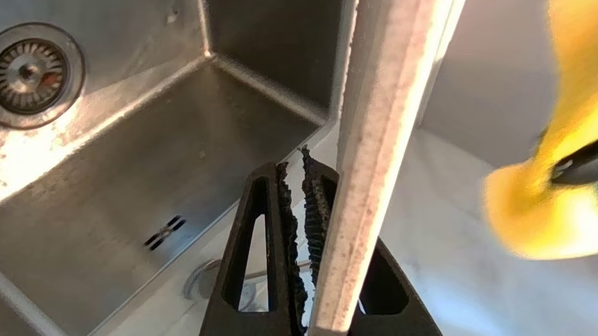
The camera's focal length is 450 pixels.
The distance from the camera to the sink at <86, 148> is 0.52 metres.
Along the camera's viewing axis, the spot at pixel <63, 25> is 0.44 metres out.
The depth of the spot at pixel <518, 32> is 0.56 metres.
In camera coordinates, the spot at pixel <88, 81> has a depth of 0.50 metres.
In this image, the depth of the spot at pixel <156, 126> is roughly 0.55 metres.
